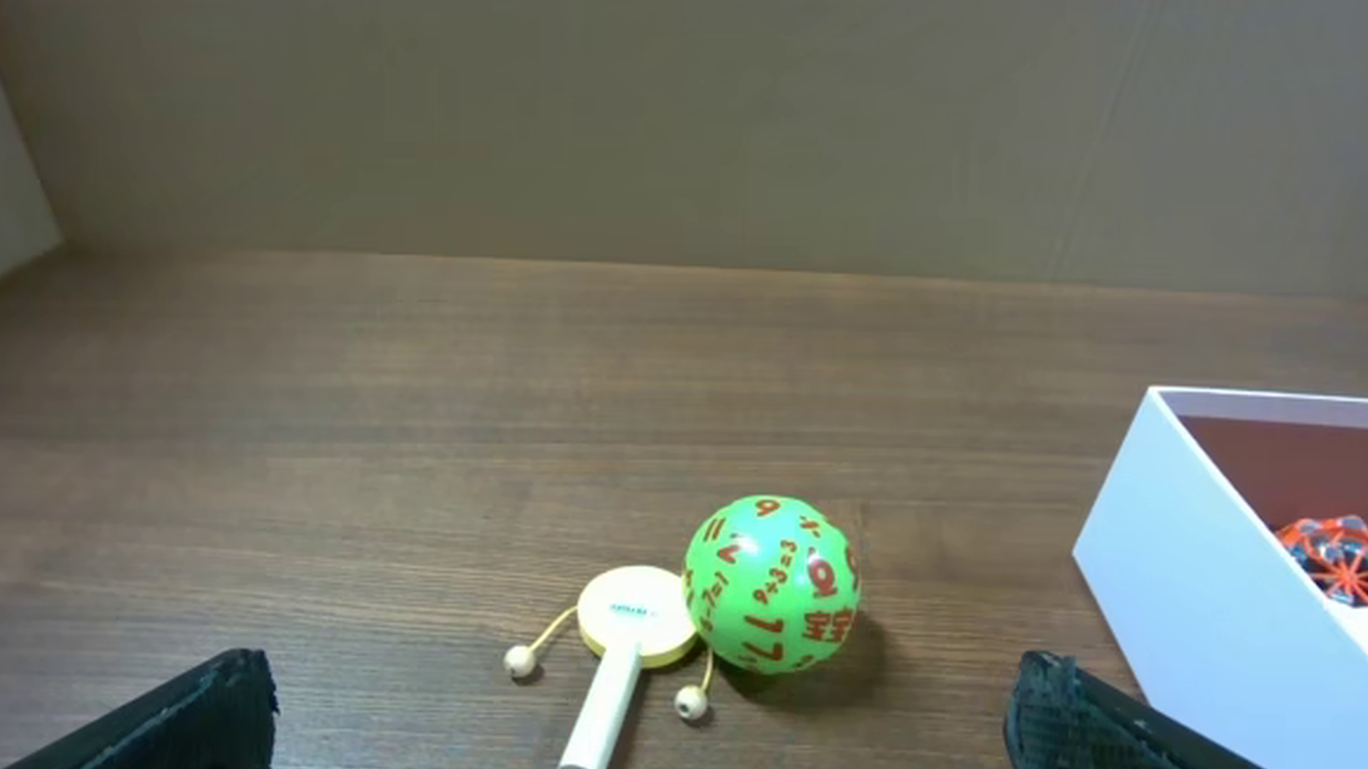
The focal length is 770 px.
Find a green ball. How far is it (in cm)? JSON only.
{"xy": [772, 567], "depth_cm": 26.2}
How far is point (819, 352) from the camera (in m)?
0.509
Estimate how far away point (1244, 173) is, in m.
0.548
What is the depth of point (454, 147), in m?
0.585
